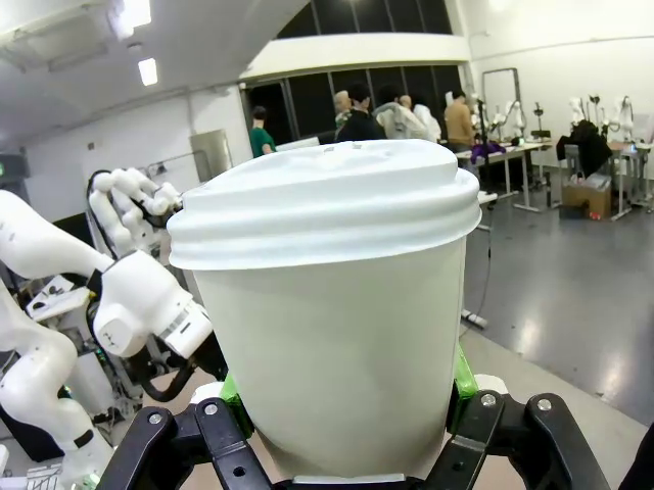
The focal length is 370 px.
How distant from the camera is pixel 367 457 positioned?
0.097m

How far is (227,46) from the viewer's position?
12.715 ft

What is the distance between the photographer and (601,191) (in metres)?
3.623

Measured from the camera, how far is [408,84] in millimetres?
6736

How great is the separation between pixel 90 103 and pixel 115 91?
0.496 meters

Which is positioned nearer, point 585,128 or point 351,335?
point 351,335

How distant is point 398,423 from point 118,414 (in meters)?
2.522

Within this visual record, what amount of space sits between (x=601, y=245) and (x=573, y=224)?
0.767 meters

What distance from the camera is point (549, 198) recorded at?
4.597 m

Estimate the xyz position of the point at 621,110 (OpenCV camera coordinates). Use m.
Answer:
(3.763, -1.820, 3.414)

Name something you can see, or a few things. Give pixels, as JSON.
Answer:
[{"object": "lid", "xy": [328, 203]}]

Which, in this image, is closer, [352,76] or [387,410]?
[387,410]

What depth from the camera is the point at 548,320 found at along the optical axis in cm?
217.7

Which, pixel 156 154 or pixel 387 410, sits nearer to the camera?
pixel 387 410

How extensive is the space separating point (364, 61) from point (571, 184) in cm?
441.3

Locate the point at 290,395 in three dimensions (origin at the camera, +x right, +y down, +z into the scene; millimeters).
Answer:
(-9, 36, 89)

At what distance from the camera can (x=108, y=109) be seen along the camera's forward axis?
208.37 inches

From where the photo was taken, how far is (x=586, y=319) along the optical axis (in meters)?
2.054
